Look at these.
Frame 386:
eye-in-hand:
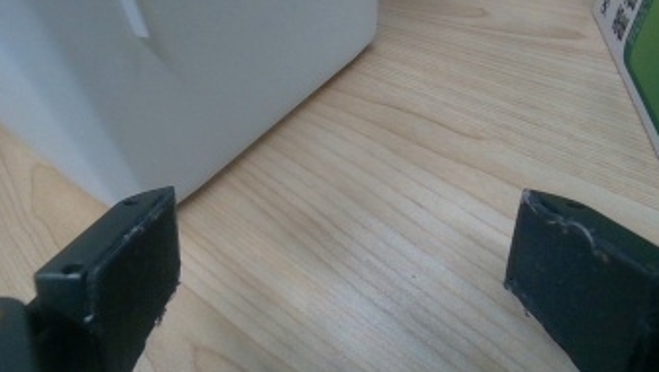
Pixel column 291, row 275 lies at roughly 13.7 cm from the camera.
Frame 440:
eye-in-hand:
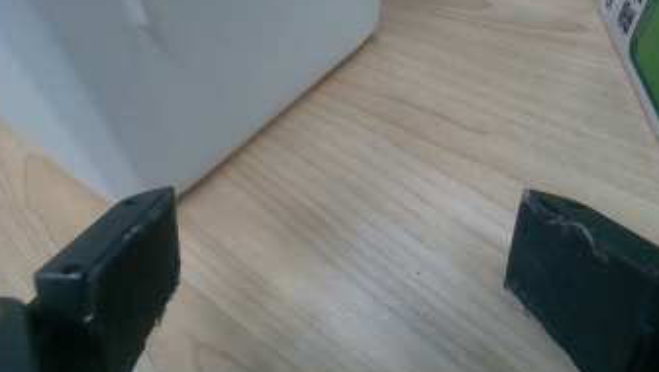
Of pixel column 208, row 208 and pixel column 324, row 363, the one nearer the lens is pixel column 324, row 363.
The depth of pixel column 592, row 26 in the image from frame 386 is 22.3 cm.
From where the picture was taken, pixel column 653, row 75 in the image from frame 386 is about 16.5 cm away.
